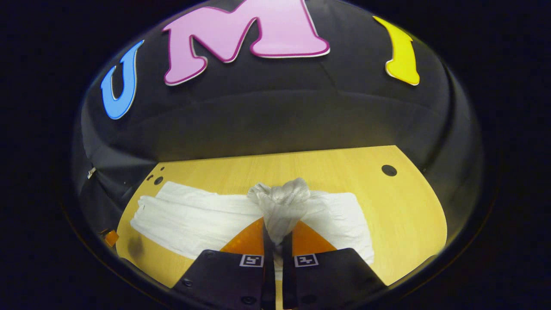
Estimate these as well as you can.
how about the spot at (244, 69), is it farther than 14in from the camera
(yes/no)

No

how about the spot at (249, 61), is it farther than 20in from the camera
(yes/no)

No

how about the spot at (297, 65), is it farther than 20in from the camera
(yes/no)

No

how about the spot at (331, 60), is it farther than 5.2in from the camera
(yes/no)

Yes

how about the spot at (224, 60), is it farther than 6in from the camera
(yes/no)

Yes

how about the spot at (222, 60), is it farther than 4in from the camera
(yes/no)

Yes

